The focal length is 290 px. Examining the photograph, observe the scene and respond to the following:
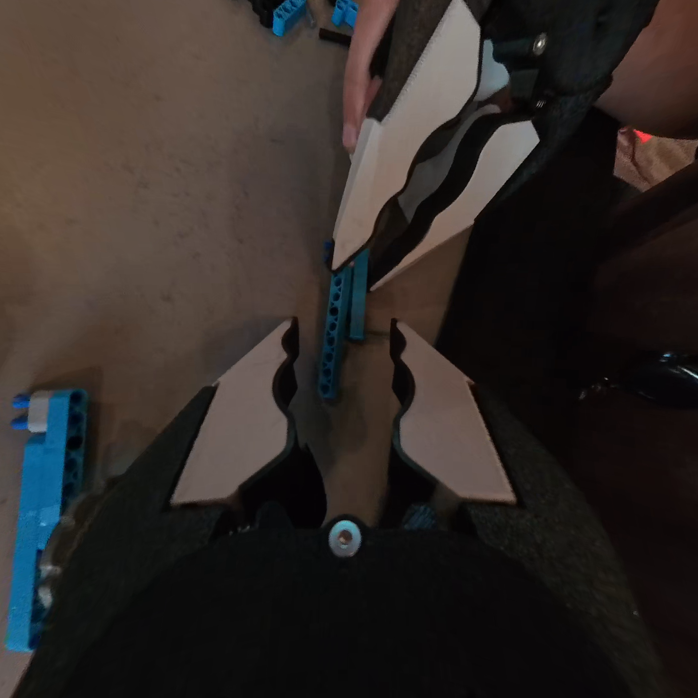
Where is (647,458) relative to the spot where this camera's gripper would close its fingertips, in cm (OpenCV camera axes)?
(16.6, 7.6, 1.0)

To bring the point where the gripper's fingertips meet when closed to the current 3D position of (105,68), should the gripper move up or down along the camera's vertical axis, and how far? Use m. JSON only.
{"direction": "up", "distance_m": 0.121}

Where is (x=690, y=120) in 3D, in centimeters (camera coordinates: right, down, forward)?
(26.5, -17.8, 22.8)

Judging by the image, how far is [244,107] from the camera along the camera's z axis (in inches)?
6.45

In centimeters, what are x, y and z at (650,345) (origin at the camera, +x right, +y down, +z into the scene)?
(18.5, -0.2, 18.0)

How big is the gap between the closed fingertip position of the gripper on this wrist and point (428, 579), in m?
0.118

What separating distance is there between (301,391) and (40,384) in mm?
105

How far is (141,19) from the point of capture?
5.95 inches

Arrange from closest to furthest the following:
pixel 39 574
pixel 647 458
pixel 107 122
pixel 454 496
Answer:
pixel 454 496
pixel 39 574
pixel 107 122
pixel 647 458

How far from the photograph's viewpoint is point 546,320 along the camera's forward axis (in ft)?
0.630

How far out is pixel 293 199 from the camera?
0.166 m

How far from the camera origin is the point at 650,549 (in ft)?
0.496

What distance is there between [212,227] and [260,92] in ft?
0.297

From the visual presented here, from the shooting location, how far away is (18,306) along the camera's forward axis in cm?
11.8

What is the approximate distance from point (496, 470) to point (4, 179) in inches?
8.29

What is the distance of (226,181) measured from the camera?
154mm

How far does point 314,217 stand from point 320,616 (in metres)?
0.171

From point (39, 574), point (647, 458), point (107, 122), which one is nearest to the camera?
point (39, 574)

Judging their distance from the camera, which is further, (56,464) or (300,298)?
(300,298)

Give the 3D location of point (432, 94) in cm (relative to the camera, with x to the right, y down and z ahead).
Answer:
(3.1, -9.4, 10.8)

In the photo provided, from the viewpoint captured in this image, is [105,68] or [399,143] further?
[105,68]

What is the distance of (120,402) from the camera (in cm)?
12.5

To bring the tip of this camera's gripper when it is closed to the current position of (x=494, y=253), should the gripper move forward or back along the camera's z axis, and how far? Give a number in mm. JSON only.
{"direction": "forward", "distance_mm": 38}

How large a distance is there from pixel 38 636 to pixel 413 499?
0.467ft

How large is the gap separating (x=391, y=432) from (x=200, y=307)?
4.69 inches

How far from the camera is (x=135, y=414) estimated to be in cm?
12.6

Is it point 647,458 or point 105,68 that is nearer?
point 105,68
